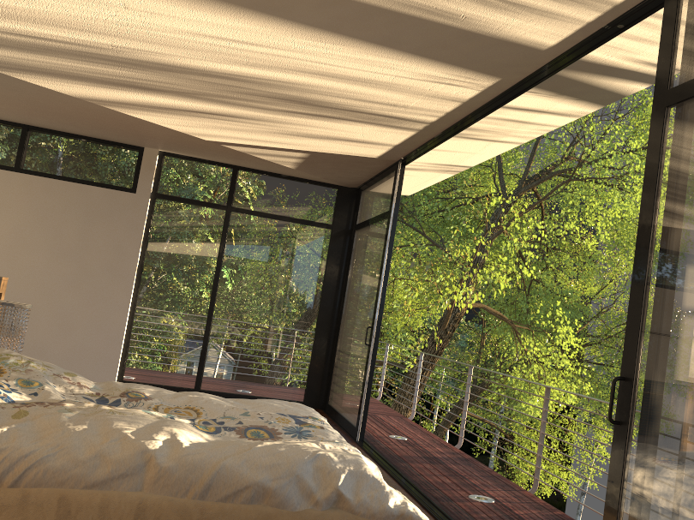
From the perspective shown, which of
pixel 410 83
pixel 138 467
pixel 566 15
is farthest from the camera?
pixel 410 83

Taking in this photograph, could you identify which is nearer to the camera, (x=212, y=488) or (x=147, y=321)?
(x=212, y=488)

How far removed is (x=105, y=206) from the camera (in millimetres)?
7979

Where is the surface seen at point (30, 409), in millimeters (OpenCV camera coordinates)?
(-1015, 482, 2544)

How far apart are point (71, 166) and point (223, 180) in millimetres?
1514

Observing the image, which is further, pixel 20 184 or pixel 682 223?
pixel 20 184

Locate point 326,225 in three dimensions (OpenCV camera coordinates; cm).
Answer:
(-23, -38, 850)

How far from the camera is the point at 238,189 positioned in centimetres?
834

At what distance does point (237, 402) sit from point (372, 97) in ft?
6.45

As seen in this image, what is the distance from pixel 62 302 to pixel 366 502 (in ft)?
20.3

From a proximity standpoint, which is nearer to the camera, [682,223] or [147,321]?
[682,223]

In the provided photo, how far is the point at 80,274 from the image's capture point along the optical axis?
7.91 meters

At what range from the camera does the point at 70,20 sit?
3.33 metres

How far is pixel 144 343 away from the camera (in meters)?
8.10

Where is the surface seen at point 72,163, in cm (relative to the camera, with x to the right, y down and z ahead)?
(-280, -100, 802)

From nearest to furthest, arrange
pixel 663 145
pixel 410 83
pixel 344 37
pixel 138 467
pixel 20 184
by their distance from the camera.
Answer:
pixel 138 467
pixel 663 145
pixel 344 37
pixel 410 83
pixel 20 184

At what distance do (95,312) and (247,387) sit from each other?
173 cm

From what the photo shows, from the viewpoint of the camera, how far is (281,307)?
8.38m

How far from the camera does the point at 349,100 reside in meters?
4.62

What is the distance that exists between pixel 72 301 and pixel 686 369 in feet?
22.2

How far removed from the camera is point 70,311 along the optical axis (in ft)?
25.9

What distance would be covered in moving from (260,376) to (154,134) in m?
3.08

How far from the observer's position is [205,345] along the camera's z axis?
26.9 feet
